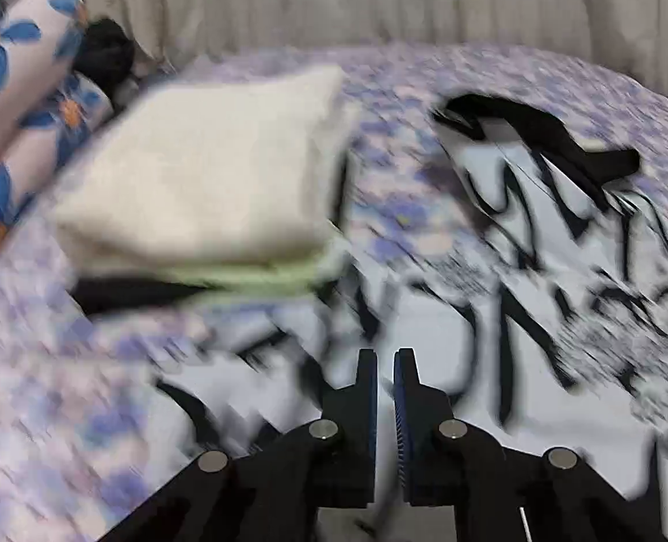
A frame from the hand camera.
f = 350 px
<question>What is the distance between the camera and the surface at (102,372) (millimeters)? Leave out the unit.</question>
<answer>226</answer>
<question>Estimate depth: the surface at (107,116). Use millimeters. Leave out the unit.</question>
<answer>721</answer>
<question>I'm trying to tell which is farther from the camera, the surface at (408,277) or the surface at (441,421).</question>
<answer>surface at (408,277)</answer>
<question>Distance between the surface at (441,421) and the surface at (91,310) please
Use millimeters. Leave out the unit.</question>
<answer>302</answer>
